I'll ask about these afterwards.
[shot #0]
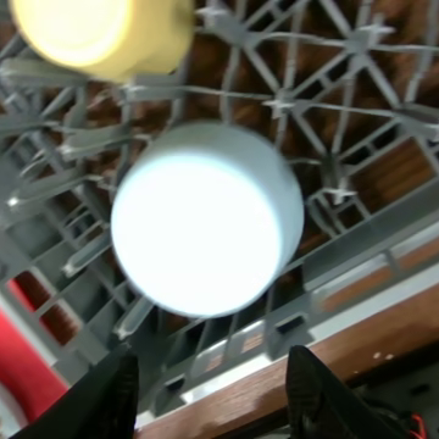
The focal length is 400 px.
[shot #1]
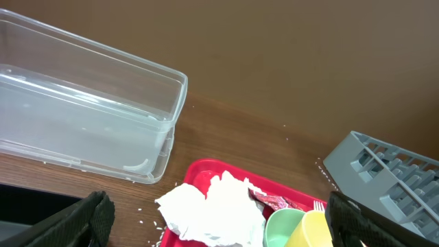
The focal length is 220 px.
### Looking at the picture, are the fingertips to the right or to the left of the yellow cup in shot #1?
Left.

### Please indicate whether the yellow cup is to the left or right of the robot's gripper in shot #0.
Left.

